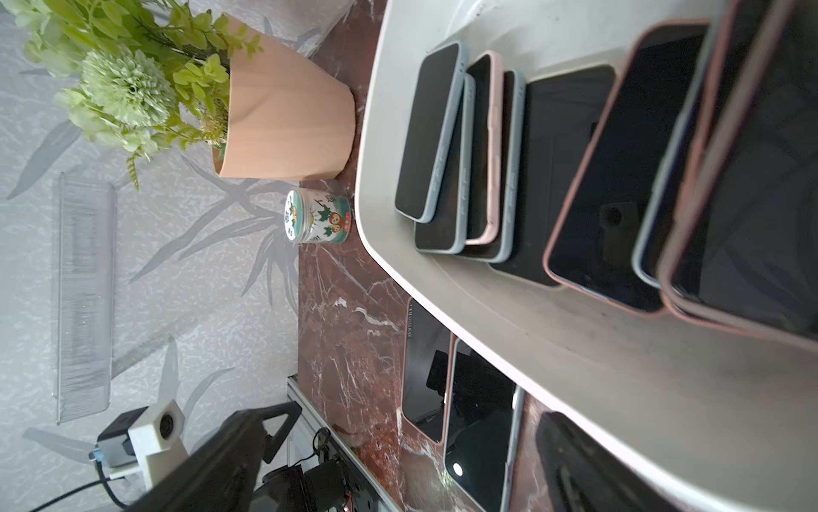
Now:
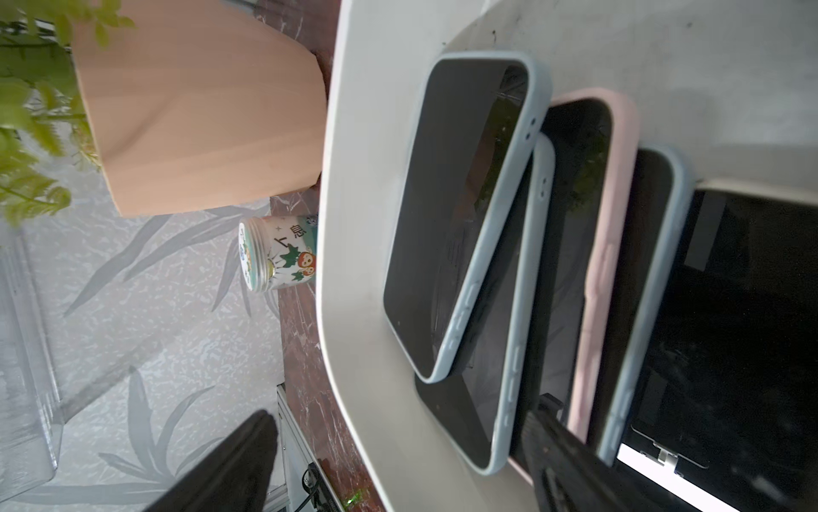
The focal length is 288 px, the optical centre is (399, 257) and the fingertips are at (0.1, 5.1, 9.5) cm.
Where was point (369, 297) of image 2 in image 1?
[387, 198]
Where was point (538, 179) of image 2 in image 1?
[468, 89]
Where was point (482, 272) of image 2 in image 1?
[447, 140]
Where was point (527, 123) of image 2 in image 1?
[460, 64]
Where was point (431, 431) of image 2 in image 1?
[426, 263]
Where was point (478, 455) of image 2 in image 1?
[449, 244]
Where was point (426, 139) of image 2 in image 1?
[419, 94]
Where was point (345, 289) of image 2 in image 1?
[374, 191]
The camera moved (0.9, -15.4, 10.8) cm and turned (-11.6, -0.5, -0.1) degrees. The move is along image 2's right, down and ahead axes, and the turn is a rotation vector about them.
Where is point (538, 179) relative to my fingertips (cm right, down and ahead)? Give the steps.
In image 1: (468, 89)
Lens distortion: small, but non-square pixels can throw off triangulation
Depth ≈ 10.7 cm
Right of the camera ≈ 5.2 cm
Down from the camera ≈ -2.7 cm
Offset = (right, down, depth) - fingertips = (5.2, -2.7, 10.7) - (0.1, 5.1, 9.5) = (5.1, -7.8, 1.2) cm
Would closing now pinch that exact spot? no
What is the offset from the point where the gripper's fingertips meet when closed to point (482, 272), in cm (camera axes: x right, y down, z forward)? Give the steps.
In image 1: (447, 140)
Lens distortion: small, but non-square pixels can throw off triangulation
Depth ≈ 12.7 cm
Right of the camera = (x - centre x) · depth / focal length = (482 - 399) · 12.7 / 288 = 3.7 cm
Down from the camera = (y - centre y) · depth / focal length = (272 - 257) · 12.7 / 288 = 0.7 cm
Offset = (right, down, depth) - fingertips = (3.7, 0.7, 12.7) - (0.1, 5.1, 9.5) = (3.6, -4.4, 3.2) cm
Would closing now pinch that exact spot? no
